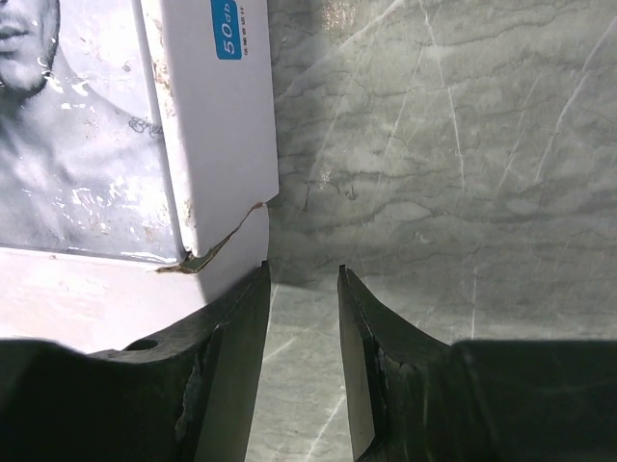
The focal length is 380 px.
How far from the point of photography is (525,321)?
0.148m

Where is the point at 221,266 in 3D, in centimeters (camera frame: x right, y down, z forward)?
(-3.0, 1.2, 12.1)

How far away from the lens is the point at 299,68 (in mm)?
136

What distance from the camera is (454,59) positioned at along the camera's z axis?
0.395ft

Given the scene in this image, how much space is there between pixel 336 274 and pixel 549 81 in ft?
0.340

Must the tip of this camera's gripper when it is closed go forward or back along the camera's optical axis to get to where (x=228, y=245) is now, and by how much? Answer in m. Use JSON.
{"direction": "back", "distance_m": 0.026}

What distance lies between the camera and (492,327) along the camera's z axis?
0.503 ft

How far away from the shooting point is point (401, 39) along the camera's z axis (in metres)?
0.123

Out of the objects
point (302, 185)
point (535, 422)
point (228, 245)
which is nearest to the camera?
point (535, 422)

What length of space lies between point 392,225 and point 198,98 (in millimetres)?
86

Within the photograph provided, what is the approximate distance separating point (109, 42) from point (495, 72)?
10.9 cm

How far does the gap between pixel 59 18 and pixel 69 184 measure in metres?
0.043

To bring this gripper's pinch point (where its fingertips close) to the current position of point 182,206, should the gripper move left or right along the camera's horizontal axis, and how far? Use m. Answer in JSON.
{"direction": "left", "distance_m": 0.030}

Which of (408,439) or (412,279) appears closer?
(408,439)

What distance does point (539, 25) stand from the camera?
0.110m

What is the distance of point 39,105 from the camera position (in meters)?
0.100

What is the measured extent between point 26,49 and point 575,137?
15.7 cm

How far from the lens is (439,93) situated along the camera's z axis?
0.412 feet

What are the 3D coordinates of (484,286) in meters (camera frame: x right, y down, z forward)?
(0.066, 0.022, 0.148)

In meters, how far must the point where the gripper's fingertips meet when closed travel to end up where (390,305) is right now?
0.043

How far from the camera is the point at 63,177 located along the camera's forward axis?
0.353 ft

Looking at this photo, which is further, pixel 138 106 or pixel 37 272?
pixel 37 272

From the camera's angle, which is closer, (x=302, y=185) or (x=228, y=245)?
(x=228, y=245)

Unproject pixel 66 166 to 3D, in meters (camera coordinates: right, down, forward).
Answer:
(-0.070, -0.018, 0.106)

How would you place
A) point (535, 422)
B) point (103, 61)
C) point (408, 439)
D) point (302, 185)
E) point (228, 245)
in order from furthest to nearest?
point (302, 185) → point (228, 245) → point (103, 61) → point (408, 439) → point (535, 422)

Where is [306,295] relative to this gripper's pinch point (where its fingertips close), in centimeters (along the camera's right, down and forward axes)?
(0.1, 1.2, 2.6)

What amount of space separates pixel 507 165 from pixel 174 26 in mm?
109
